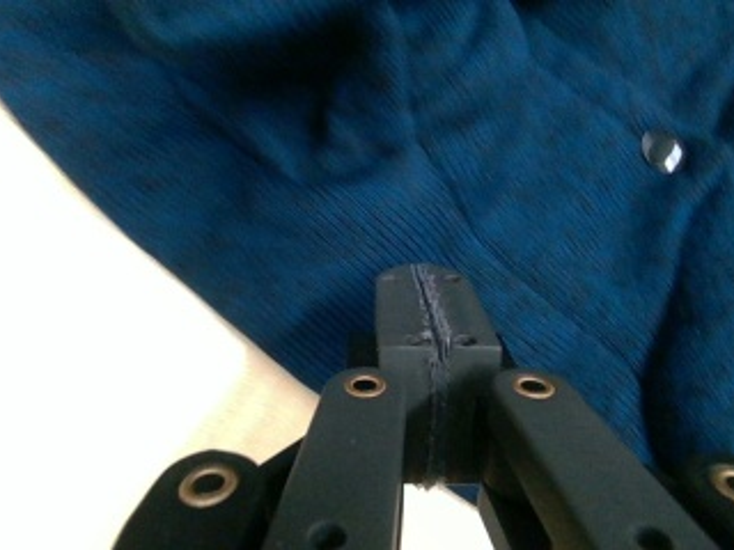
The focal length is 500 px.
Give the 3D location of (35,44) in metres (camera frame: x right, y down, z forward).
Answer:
(-0.091, -0.063, 0.136)

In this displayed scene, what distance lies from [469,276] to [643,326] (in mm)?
54

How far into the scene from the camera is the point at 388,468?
0.057m

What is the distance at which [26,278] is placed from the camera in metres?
0.124

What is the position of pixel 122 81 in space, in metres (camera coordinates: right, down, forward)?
(-0.064, -0.051, 0.131)

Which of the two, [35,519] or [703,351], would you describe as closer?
[35,519]

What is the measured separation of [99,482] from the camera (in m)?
0.115

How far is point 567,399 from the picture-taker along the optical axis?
0.069 m

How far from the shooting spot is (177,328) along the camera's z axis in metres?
0.126

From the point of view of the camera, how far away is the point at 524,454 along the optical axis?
0.061 m

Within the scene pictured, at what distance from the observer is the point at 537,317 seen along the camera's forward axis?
0.129m

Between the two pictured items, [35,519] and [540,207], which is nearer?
[35,519]

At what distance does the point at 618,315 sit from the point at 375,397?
9.6 centimetres

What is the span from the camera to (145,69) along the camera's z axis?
0.437 feet

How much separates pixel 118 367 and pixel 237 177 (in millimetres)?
55

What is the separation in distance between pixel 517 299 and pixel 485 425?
6.0 centimetres

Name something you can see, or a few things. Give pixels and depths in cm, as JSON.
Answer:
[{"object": "button", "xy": [664, 150], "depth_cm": 16.3}]
